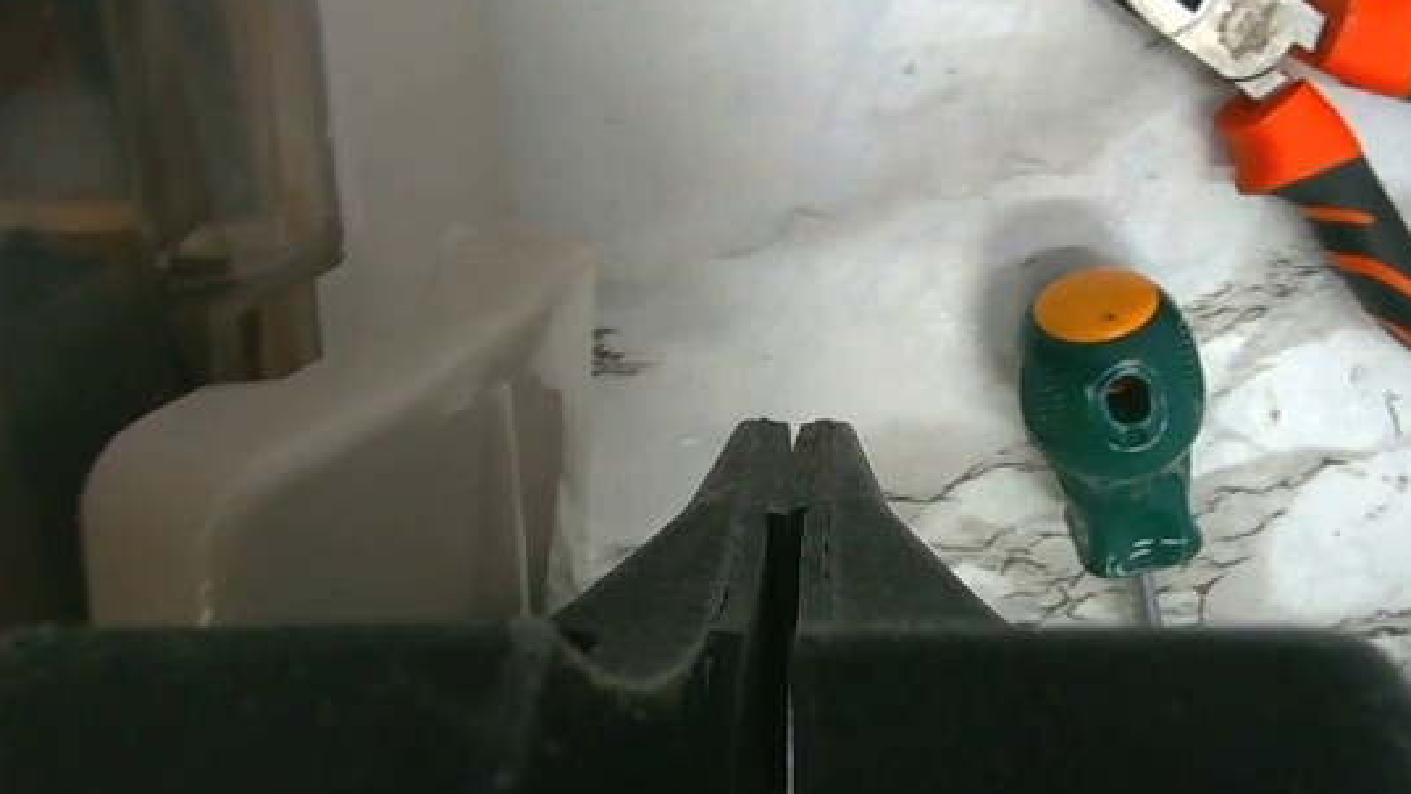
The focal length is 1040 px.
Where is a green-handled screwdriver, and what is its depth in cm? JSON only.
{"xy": [1112, 372], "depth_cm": 17.5}
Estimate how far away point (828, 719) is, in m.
0.032
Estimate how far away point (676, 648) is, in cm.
7.1
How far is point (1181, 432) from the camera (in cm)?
18.2
